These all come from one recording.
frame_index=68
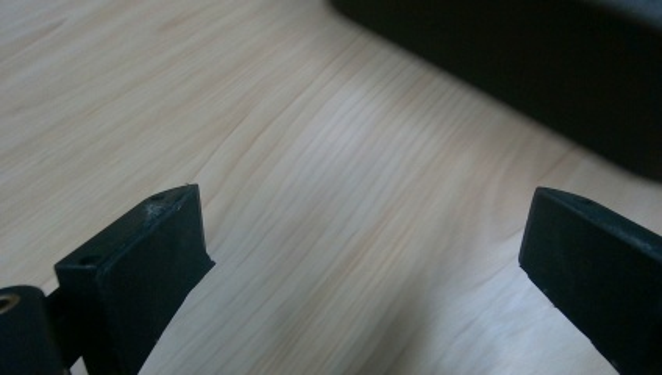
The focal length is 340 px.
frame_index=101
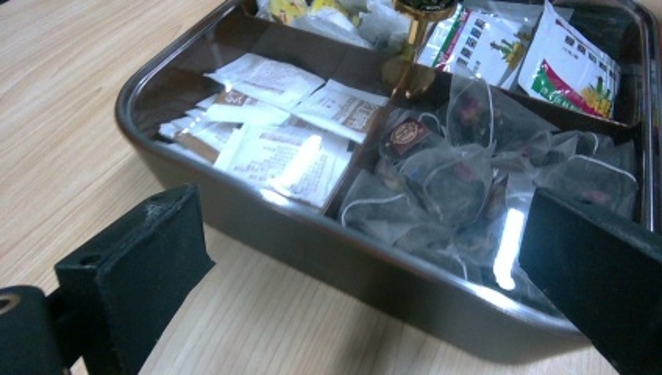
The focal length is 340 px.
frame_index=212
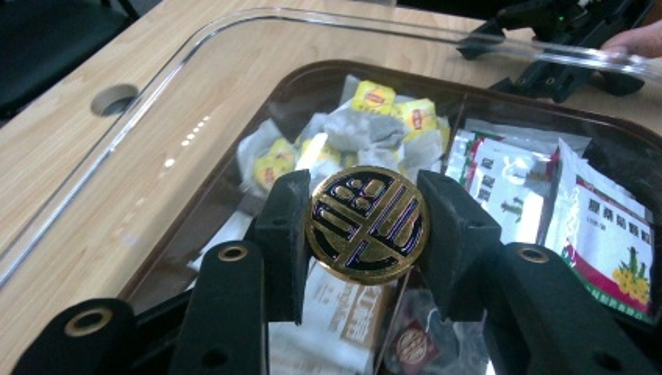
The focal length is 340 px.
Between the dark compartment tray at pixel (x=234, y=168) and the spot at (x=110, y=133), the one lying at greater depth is the spot at (x=110, y=133).
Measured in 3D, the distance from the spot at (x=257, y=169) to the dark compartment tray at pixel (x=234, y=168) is 1.4 cm.
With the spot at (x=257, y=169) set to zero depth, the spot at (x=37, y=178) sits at 8.4 cm.
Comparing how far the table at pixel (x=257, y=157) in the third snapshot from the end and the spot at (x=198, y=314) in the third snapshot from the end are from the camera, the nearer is the spot at (x=198, y=314) in the third snapshot from the end.
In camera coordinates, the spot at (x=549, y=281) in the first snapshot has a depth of 8.1 cm.
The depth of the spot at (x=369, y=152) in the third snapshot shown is 21.3 cm.
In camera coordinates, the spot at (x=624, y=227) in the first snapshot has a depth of 6.6 cm.
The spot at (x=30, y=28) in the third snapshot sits 76.9 cm from the camera.
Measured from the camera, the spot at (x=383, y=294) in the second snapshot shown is 15.2 cm away.
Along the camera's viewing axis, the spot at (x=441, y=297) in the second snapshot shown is 12.6 cm out.
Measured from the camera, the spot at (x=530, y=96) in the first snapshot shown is 16.5 cm away.
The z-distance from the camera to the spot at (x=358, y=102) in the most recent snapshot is 24.7 cm.
